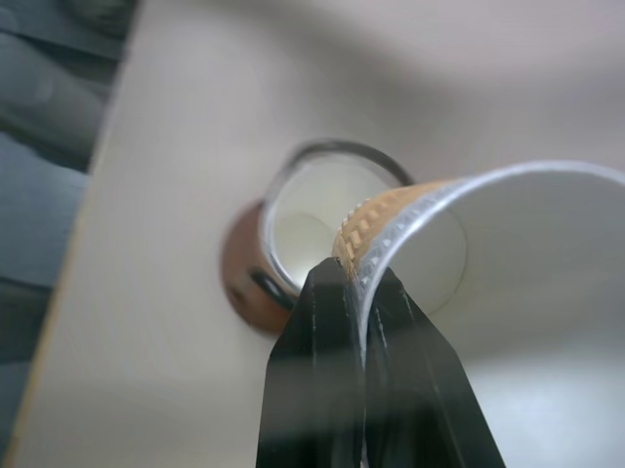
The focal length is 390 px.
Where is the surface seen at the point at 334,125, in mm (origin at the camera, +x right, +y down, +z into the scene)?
(22, -90, 317)

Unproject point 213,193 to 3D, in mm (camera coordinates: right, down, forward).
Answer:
(-69, -30, 283)

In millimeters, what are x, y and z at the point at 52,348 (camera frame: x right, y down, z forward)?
(-161, 72, 240)

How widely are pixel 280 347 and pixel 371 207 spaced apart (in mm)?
44

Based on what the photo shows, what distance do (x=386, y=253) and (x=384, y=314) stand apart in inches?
0.46

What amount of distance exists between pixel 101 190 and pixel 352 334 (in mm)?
256

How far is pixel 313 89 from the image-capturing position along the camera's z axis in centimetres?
32.3

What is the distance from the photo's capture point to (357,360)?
0.061m

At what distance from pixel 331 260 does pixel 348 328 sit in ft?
0.075

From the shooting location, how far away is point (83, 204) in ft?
0.854

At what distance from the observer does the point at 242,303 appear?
10.59 inches

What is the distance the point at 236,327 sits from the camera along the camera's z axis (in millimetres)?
269

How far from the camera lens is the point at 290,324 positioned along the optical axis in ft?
0.222

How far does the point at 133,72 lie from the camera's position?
0.289m

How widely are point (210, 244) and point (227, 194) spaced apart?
0.128 feet

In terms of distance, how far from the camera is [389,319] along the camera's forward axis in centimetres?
6.6

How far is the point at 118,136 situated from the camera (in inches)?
10.91
